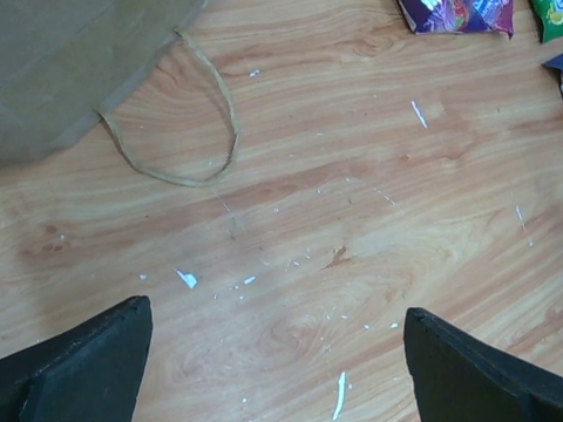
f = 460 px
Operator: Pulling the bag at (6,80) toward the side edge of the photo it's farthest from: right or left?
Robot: right
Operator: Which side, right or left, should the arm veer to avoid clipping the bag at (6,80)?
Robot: right
